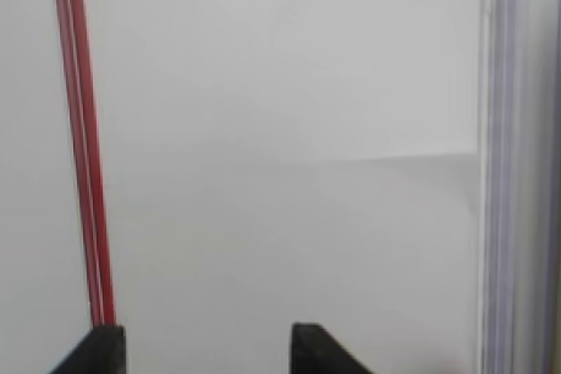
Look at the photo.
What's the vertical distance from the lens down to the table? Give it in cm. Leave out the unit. 24.5
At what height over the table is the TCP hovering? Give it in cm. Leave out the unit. 13.3
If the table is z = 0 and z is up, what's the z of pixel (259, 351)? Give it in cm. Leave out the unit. 0.0
